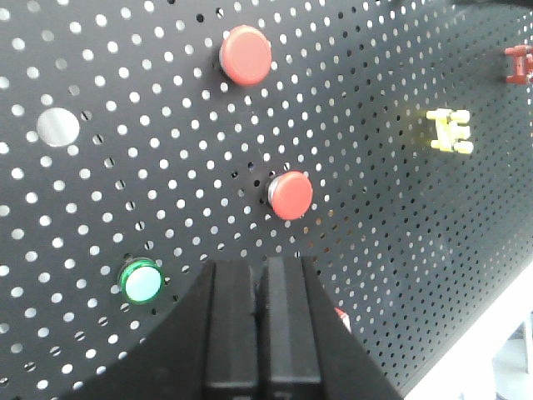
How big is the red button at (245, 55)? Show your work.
Physical size ≈ 3.8 cm
Endpoints: (227, 75), (265, 36)
Apparent size = sqrt((265 - 227)^2 + (75 - 36)^2) = 54 px
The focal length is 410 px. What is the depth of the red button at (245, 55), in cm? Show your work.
Distance = focal length * physical size / apparent size = 410 * 3.8 / 54 = 28.9 cm
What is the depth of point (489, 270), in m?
0.559
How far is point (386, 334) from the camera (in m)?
0.453
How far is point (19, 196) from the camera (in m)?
0.236
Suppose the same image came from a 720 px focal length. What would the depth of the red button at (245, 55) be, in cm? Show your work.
Distance = focal length * physical size / apparent size = 720 * 3.8 / 54 = 50.7 cm
